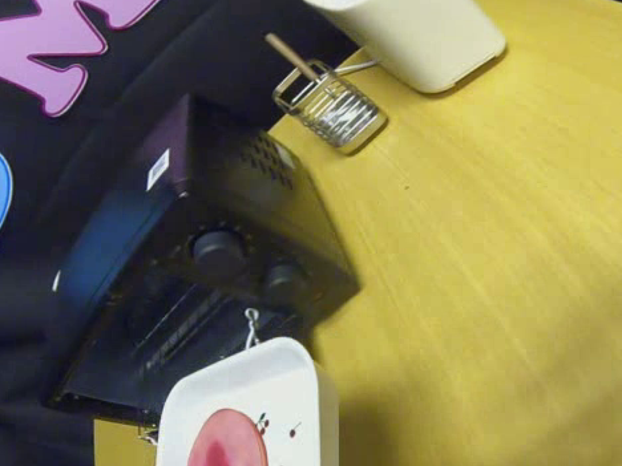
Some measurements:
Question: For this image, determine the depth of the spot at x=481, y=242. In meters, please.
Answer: Maybe 0.319 m.

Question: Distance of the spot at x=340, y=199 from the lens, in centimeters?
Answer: Maybe 47.3 cm.

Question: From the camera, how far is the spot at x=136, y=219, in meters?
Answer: Estimated at 0.310 m.

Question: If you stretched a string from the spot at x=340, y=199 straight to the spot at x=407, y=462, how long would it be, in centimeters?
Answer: I get 31.2 cm.

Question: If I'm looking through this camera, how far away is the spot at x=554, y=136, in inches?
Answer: 12.5 in from the camera.

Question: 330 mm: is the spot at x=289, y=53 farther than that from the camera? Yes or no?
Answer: Yes

